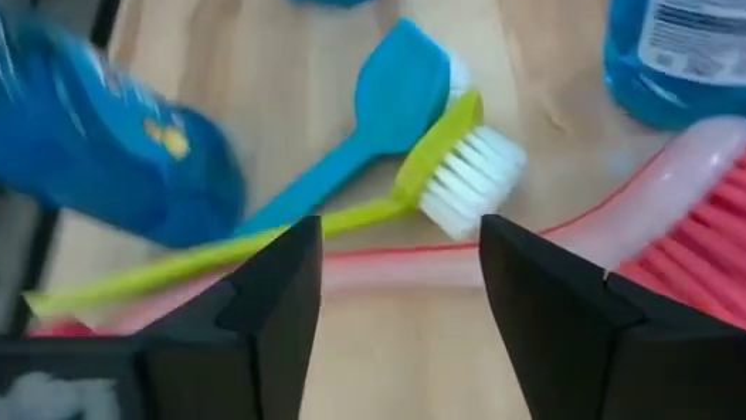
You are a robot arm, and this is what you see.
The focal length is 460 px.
Which way would a fan aimed from the pink brush at (711, 213) at the thin yellow-green brush at (448, 172) push the air, right or left as seen by the camera?
1. left
2. right
Answer:
1. left
Of the two ends of the x-interval covering the thin yellow-green brush at (448, 172) and the pink brush at (711, 213), which, right or left, is set by the thin yellow-green brush at (448, 172)?
1. right
2. left
Answer:
2. left
